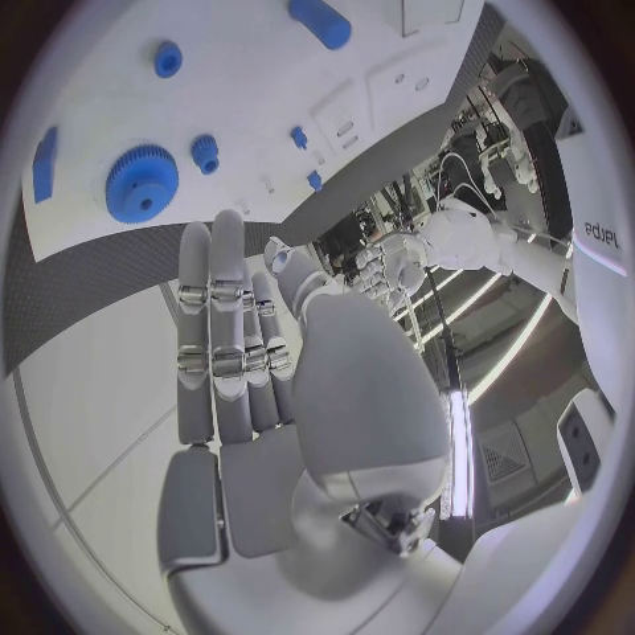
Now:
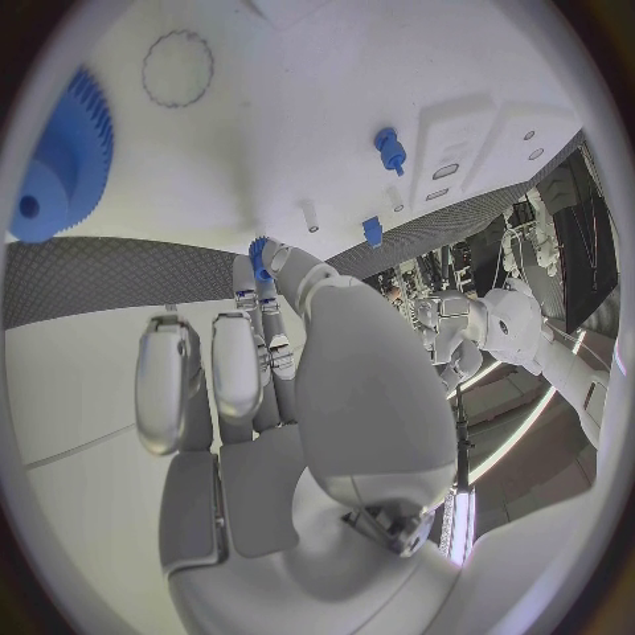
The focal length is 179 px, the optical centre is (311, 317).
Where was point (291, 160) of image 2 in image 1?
[251, 161]
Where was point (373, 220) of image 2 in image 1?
[313, 173]
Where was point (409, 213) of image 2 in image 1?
[338, 160]
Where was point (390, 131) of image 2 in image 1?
[297, 128]
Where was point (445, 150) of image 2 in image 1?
[334, 120]
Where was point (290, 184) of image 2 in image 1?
[252, 171]
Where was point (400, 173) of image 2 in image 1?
[304, 148]
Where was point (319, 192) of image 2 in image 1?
[269, 170]
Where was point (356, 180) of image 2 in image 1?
[289, 156]
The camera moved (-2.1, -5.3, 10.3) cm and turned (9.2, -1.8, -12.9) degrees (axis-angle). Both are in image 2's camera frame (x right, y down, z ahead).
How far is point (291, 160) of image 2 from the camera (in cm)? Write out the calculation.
Match in image 1: (251, 161)
Lens distortion: too large to triangulate
Depth ≈ 8.3 cm
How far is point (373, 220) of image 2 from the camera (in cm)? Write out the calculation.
Match in image 1: (313, 173)
Lens distortion: too large to triangulate
Depth ≈ 17.7 cm
